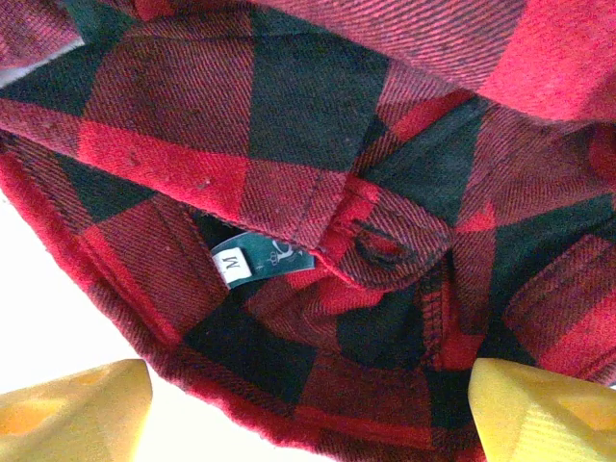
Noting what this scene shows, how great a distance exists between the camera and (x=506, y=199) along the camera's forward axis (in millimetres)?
92

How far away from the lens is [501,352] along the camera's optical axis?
100 mm

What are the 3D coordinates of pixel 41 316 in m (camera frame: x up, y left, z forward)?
(-0.030, 0.099, 0.140)

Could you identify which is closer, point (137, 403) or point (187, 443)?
point (137, 403)

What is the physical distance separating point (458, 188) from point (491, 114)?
0.058 feet

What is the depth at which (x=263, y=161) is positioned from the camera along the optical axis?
84 millimetres

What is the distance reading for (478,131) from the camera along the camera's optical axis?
0.086 meters

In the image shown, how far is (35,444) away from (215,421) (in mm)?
93

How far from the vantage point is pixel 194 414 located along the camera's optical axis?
14.2cm

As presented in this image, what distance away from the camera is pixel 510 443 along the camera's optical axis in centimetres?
7.7

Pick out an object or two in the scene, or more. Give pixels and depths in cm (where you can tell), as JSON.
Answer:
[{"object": "small dark green tag", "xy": [255, 262]}, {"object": "crumpled red-and-black check flannel shirt", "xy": [289, 144], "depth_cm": 8.4}]

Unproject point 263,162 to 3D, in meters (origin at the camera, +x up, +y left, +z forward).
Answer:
(0.016, 0.010, 0.084)

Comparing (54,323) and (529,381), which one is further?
(54,323)

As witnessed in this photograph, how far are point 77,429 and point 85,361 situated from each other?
89mm

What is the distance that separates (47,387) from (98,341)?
0.071 m

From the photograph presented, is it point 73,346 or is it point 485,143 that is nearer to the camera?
point 485,143

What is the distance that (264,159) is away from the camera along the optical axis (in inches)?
3.31

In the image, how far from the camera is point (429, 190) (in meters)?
0.090
